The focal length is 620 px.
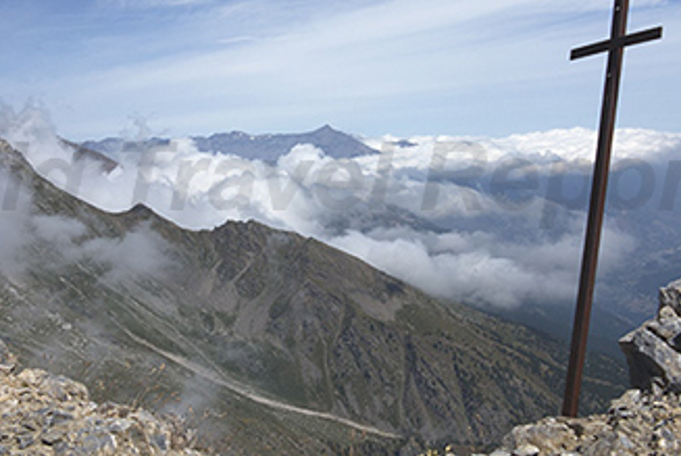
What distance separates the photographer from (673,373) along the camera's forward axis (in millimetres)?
12961

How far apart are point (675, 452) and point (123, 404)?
37.1 feet

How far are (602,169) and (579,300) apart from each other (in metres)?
2.73

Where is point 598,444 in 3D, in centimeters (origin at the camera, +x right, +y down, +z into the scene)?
(471, 393, 1197)

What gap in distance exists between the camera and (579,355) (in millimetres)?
13106

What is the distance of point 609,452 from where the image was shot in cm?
1172

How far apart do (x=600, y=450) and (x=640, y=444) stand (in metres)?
0.70

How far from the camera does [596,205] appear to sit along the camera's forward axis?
496 inches

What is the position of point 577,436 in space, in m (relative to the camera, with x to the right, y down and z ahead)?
(4.62, 4.03, 12.74)

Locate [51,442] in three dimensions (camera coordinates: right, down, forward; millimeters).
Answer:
(-5667, 4132, 12114)

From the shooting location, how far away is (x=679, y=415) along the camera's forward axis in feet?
40.1

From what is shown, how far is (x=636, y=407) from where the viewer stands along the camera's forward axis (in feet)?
42.3

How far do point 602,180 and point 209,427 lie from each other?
11711 mm

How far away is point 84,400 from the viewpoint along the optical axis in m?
14.4

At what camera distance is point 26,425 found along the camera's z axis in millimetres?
12354

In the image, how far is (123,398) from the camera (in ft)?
51.4
